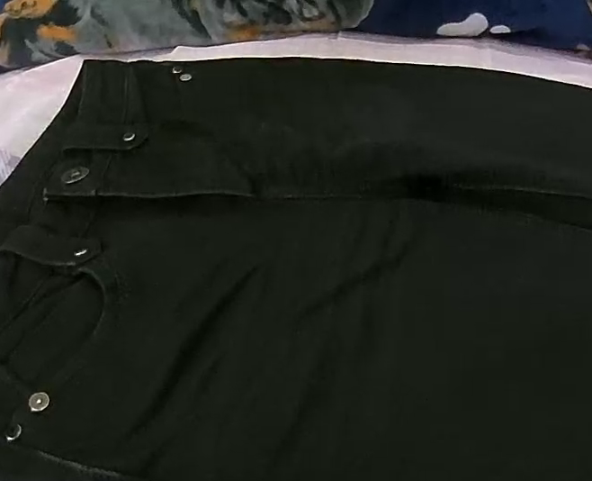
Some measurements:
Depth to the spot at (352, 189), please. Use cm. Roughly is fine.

Approximately 30 centimetres

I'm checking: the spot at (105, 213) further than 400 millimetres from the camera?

No

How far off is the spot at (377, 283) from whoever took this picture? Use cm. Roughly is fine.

Approximately 25 centimetres

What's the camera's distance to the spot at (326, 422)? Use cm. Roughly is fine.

Approximately 20 centimetres

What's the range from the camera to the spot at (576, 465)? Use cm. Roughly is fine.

Approximately 18 centimetres

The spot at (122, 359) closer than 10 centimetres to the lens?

No

